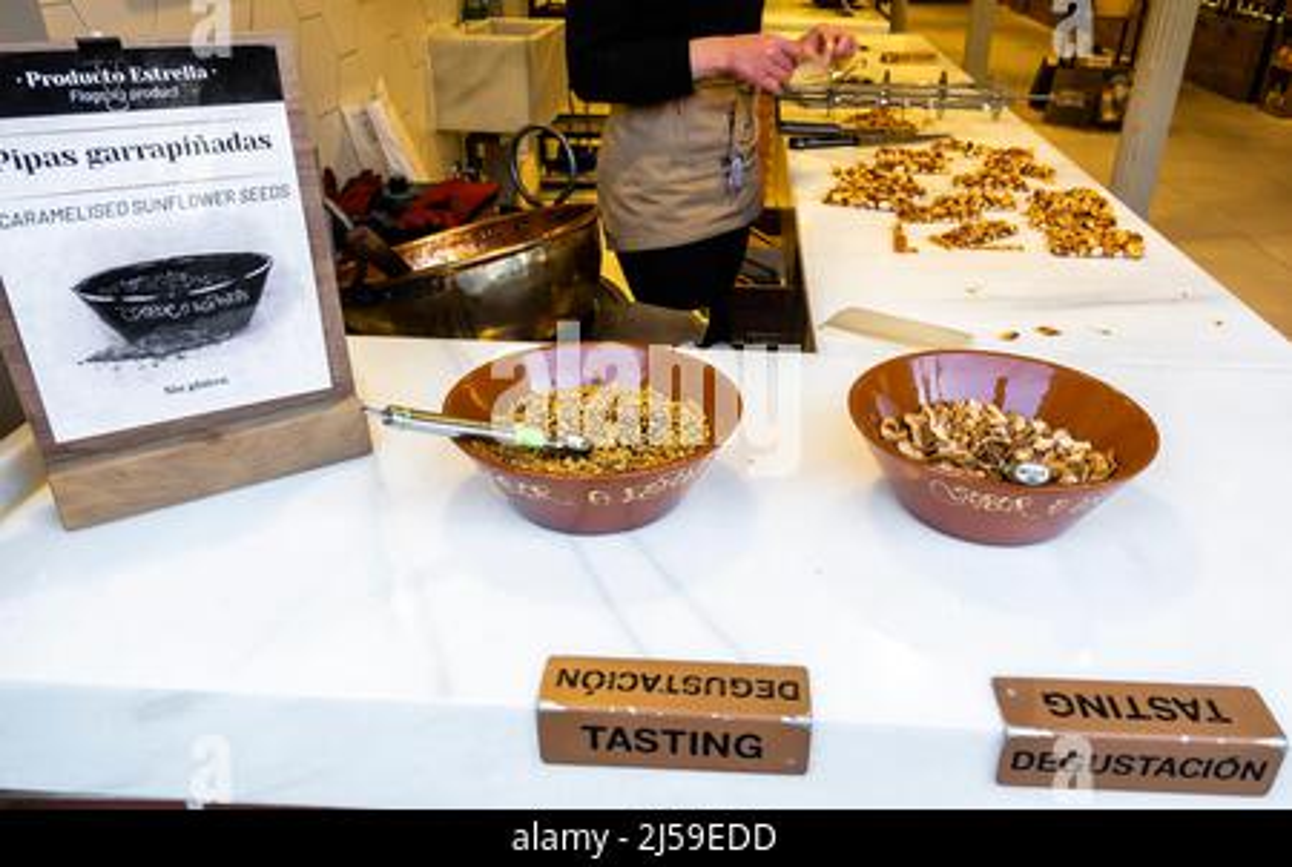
<question>Size comparison between the wooden sign block @ (676, 716) and the brown clay bowl with seeds @ (1014, 397), please. Which is bigger?
(a) the wooden sign block (b) the brown clay bowl with seeds</question>
<answer>b</answer>
<question>Which lies at a shorter distance from the camera: the serving scoop @ (478, 429) or the wooden sign block @ (676, 716)?
(a) the serving scoop (b) the wooden sign block</question>
<answer>b</answer>
<question>So how far away from us is the brown clay bowl with seeds @ (1014, 397) in this picture?
(a) 42 inches (b) 29 inches</question>
<answer>a</answer>
